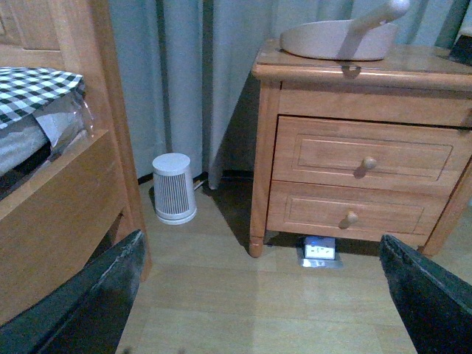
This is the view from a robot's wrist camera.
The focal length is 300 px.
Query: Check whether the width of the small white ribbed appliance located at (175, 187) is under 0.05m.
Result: no
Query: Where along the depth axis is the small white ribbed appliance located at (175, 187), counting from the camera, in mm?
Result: That's 862mm.
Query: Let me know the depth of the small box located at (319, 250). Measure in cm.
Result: 78.7cm or so.
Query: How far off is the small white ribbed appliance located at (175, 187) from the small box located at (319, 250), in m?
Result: Around 0.441m.
